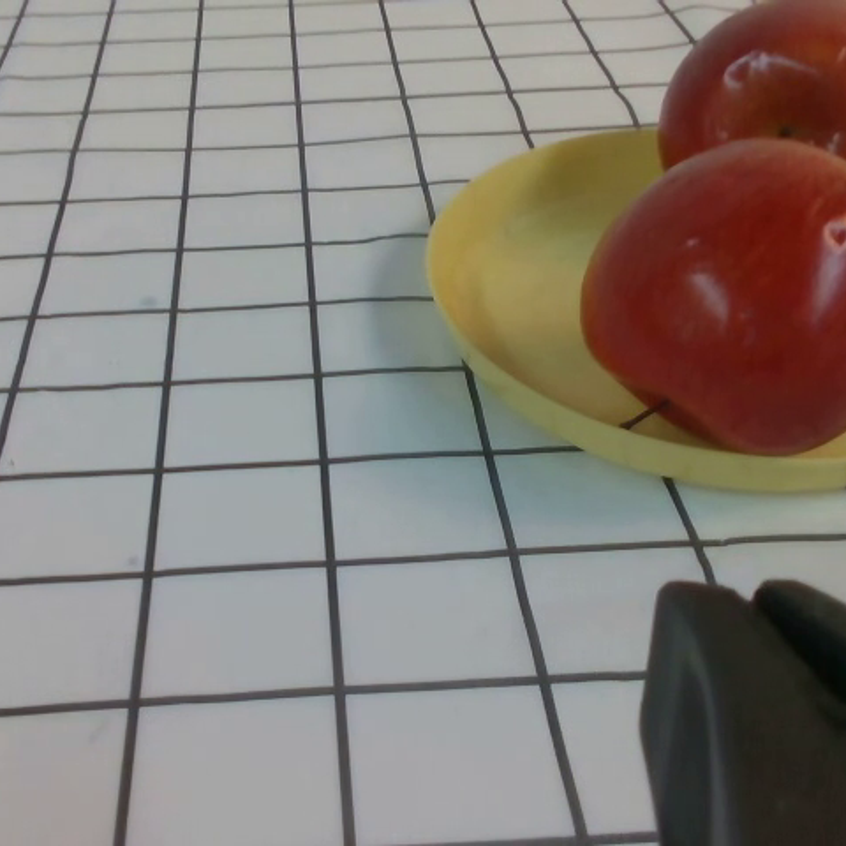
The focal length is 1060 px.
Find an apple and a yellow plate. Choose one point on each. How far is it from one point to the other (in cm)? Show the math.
Apple: pixel (739, 298), depth: about 24.5 cm
Yellow plate: pixel (512, 245), depth: about 37.0 cm
Difference in the image plane: about 4.6 cm
Depth difference = 37.0 - 24.5 = 12.5 cm
Total distance = sqrt(difference in the image plane^2 + depth difference^2) = sqrt(4.6^2 + 12.5^2) = 13.3 cm
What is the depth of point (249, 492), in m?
0.292
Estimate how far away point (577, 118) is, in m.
0.447
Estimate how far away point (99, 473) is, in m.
0.300
